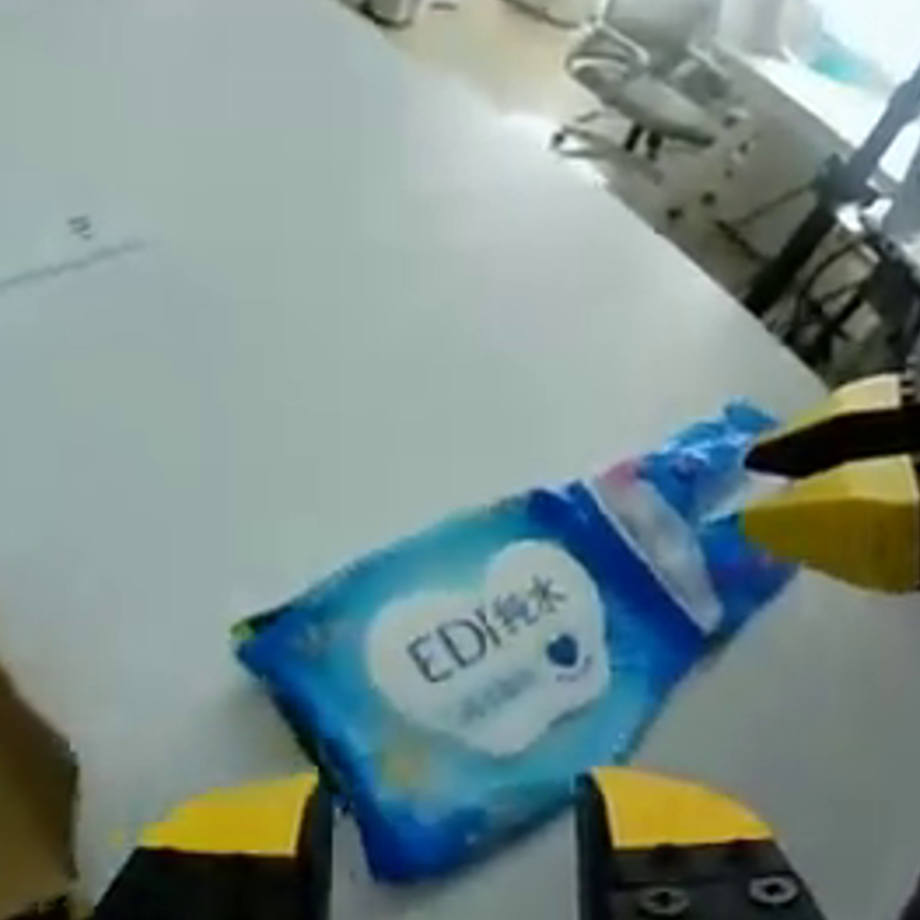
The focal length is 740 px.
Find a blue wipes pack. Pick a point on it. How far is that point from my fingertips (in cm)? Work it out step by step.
Where the fingertips would meet: at (444, 736), depth ~ 12.4 cm
Blue wipes pack: at (487, 659), depth ~ 27.0 cm
Forward = object depth - fingertip depth = 27.0 - 12.4 = 14.6 cm
Right of the fingertips ~ 1.3 cm
Down from the fingertips ~ 2.7 cm
Distance = sqrt(forward**2 + right**2 + down**2) = sqrt(14.6**2 + 1.3**2 + 2.7**2) = 14.9 cm
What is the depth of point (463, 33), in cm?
334.7
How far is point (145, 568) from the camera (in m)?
0.283
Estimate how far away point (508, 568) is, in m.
0.299
